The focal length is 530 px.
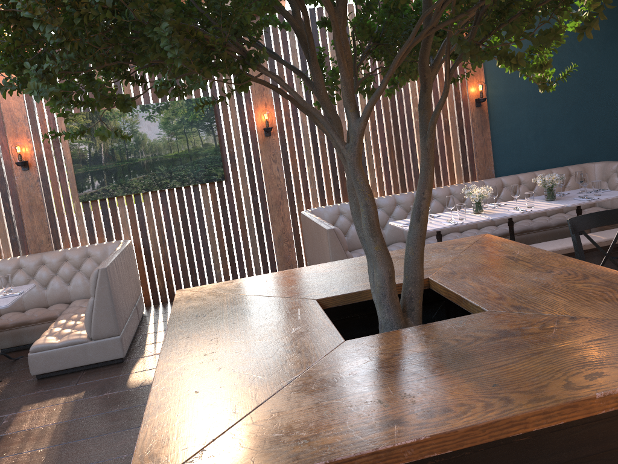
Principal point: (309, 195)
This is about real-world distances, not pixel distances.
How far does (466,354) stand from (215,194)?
5098mm

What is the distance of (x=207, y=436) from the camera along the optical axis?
4.25ft

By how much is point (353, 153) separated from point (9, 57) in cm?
117

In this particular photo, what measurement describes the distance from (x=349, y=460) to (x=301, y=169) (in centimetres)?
547

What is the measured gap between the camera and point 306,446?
1195mm

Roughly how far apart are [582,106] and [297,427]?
7200 mm

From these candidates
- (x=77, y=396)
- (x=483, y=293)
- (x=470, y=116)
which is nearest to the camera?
(x=483, y=293)

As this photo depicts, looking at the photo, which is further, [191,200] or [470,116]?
[470,116]

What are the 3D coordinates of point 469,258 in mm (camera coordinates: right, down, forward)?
(779, 303, 2598)

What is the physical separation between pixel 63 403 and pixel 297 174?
355 centimetres

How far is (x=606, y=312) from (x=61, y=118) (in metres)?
5.83

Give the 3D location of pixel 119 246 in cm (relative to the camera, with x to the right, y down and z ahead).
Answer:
(-199, 53, 560)

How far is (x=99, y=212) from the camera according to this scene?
6.15 metres

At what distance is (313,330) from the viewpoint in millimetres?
1919

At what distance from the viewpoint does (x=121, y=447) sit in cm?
323

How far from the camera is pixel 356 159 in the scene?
1.88 metres

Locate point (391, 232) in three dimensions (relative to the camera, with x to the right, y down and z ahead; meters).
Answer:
(1.00, 0.45, 6.46)

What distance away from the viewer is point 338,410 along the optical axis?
133cm

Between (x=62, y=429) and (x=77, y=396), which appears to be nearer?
(x=62, y=429)

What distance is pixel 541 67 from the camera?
2.43 metres

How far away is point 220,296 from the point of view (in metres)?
2.55

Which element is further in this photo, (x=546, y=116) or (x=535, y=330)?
(x=546, y=116)

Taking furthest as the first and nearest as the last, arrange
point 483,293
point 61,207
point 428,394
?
point 61,207 → point 483,293 → point 428,394
